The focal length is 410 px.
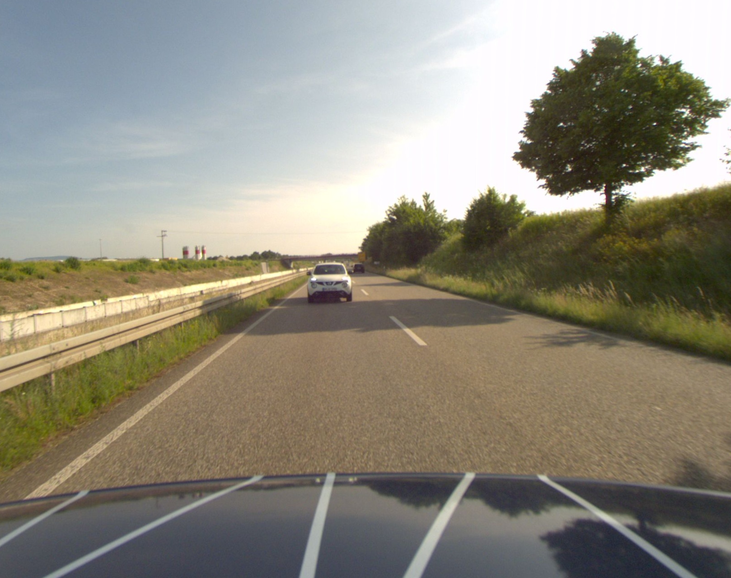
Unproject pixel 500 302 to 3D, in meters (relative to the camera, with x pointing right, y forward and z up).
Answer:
(4.57, 14.62, -0.44)

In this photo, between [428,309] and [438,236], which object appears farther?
[438,236]

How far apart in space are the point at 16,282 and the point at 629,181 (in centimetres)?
7042

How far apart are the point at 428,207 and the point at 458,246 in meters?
19.0

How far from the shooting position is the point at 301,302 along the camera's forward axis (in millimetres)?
17379

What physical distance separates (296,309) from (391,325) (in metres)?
5.21

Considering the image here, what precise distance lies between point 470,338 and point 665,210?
13.2 metres

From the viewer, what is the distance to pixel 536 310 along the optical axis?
1189 cm

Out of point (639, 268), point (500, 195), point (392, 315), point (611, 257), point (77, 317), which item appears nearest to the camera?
point (392, 315)

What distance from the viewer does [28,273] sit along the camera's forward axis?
194 feet

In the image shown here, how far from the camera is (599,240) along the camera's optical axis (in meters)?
18.5

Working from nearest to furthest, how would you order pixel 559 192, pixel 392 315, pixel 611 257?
pixel 392 315 → pixel 611 257 → pixel 559 192

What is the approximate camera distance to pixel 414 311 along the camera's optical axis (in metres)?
13.9

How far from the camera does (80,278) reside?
68.1 metres

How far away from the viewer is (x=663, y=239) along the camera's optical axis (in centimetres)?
1478

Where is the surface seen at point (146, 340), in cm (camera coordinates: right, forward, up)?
(-357, 644, -84)

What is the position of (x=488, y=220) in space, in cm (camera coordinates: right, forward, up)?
(926, 3207, 522)

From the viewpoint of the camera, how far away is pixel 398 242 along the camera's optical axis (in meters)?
61.4

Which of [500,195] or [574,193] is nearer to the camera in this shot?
[574,193]

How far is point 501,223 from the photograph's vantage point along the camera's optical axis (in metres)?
32.1

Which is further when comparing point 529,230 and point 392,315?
point 529,230

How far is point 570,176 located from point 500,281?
601 centimetres

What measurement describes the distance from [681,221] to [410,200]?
45.4 metres
